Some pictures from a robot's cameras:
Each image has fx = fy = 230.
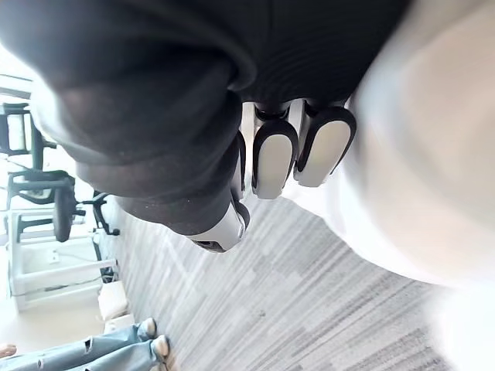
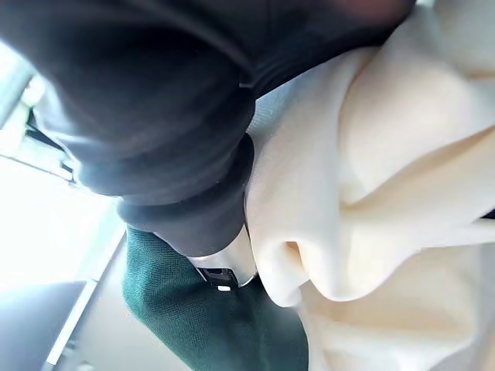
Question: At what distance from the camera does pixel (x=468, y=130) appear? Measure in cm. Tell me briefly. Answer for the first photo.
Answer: Around 6.6 centimetres.

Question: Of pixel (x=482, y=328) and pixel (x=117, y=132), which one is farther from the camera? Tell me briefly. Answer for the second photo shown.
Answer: It would be pixel (x=482, y=328).

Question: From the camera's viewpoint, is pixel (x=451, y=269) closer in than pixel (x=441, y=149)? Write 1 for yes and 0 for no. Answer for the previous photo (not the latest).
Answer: 0

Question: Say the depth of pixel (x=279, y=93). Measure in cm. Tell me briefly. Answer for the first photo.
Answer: 7.3 centimetres or so.

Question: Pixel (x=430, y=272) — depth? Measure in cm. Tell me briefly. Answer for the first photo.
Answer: Around 10.6 centimetres.

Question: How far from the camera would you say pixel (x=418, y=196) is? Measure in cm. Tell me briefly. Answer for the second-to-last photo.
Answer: The camera is 8.5 centimetres from pixel (x=418, y=196).

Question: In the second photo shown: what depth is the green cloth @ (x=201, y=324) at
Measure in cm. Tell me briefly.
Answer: It's roughly 9.1 centimetres from the lens.

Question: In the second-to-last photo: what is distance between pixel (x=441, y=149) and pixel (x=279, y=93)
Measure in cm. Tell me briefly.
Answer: Roughly 5.4 centimetres.

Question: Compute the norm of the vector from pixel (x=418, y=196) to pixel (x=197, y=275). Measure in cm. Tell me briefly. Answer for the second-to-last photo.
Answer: 101.0 centimetres or so.

